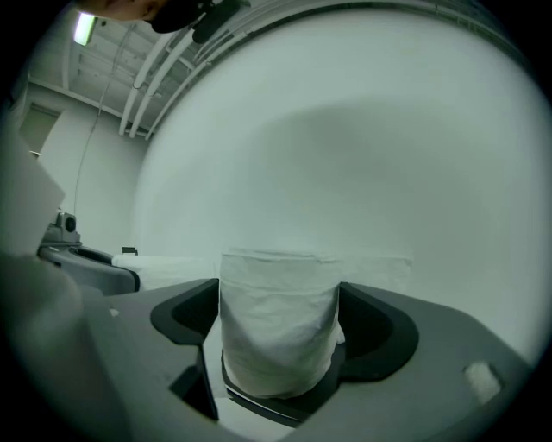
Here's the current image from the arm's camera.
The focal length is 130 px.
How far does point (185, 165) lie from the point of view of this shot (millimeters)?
287
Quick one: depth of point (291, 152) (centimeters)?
15.5
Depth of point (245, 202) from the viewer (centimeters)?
17.8
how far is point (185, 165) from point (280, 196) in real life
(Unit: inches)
11.8
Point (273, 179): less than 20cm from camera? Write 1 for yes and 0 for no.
1
